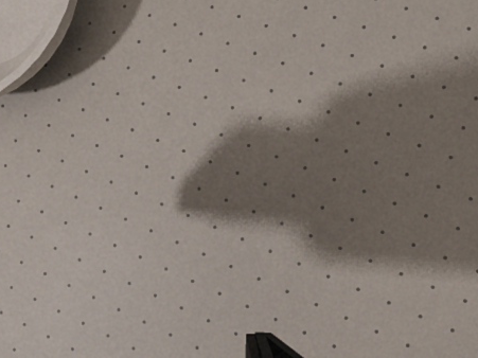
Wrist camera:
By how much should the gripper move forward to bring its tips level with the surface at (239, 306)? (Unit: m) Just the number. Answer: 0.067
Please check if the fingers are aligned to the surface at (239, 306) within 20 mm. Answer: no
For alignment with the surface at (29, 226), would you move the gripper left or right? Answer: left
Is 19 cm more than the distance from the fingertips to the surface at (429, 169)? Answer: yes
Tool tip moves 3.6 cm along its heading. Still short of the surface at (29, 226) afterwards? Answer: yes
